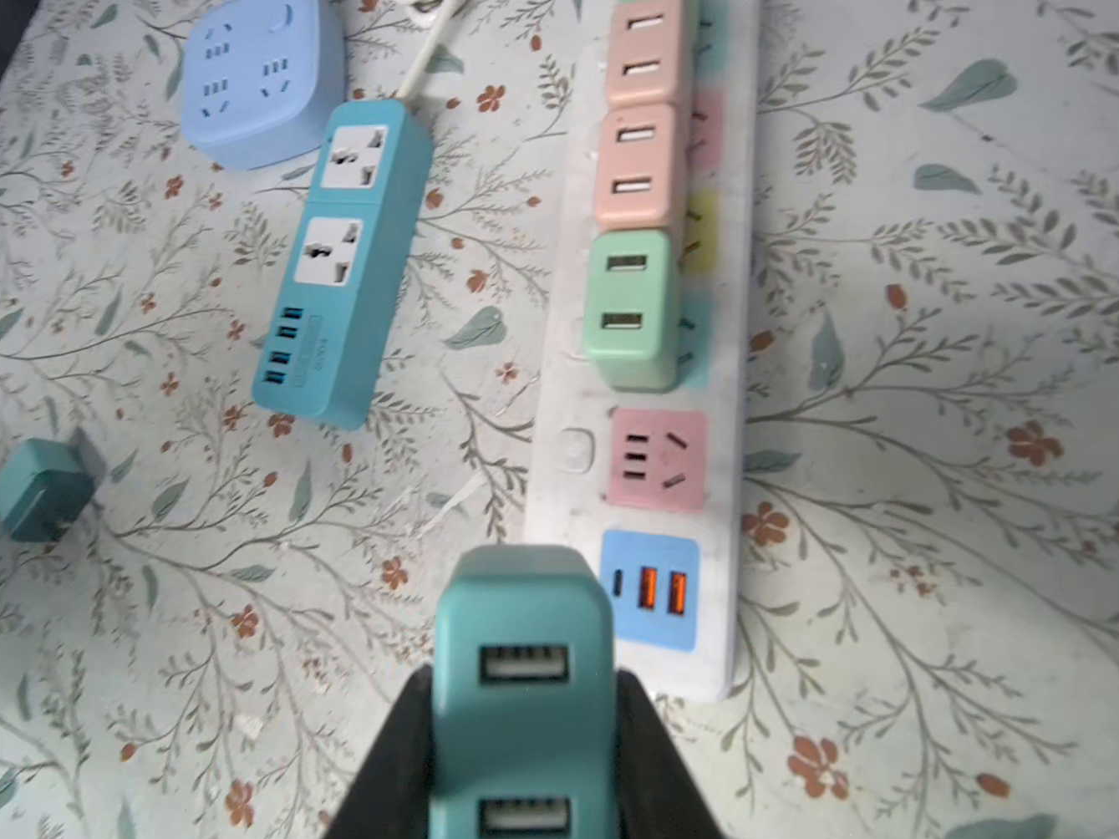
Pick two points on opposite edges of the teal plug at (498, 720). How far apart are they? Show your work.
Real size ≈ 2.5 cm
Endpoints: (433, 720), (616, 720)
Size in the image = 616 - 433 = 183 px
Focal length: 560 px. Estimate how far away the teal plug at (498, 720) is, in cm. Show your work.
Depth = focal length × real size / size in the image = 560 × 2.5 / 183 = 7.7 cm
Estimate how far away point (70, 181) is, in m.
0.431
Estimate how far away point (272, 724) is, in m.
0.266
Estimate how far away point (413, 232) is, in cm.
30.3
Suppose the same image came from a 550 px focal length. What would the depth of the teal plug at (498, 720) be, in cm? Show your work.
Depth = focal length × real size / size in the image = 550 × 2.5 / 183 = 7.5 cm
